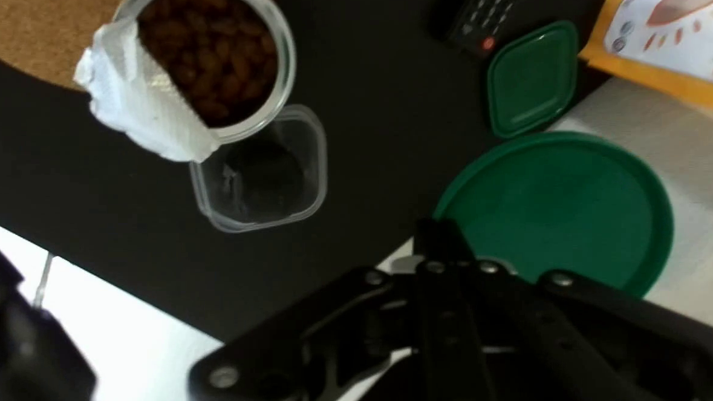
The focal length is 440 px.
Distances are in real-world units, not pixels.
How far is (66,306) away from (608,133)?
492 millimetres

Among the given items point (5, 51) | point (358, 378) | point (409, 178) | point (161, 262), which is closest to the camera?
point (358, 378)

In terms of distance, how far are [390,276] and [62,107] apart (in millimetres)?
247

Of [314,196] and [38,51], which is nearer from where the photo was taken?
[38,51]

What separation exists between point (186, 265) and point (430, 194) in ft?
0.748

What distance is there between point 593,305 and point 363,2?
25.6 centimetres

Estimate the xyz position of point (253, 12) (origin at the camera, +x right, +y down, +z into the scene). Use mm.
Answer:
(-54, -98, 231)

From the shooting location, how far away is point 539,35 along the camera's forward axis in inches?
14.52

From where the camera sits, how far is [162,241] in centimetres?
34.1

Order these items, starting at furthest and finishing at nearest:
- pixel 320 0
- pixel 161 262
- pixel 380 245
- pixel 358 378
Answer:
pixel 380 245, pixel 161 262, pixel 320 0, pixel 358 378

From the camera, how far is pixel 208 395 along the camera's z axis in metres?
0.080

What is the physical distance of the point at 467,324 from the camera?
95 millimetres

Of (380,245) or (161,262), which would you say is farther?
(380,245)

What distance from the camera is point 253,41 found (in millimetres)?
240

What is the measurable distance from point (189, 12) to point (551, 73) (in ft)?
1.017

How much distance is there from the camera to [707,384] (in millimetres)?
92

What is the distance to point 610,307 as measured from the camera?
10.8cm

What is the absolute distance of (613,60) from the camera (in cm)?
37.0

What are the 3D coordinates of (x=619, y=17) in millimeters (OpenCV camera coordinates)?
(218, -151, 370)

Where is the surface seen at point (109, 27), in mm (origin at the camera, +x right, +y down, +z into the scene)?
(-105, -74, 188)

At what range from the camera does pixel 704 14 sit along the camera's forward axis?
0.317m

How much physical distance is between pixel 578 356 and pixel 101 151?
0.297 metres

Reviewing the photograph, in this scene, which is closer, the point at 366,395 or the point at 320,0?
the point at 366,395
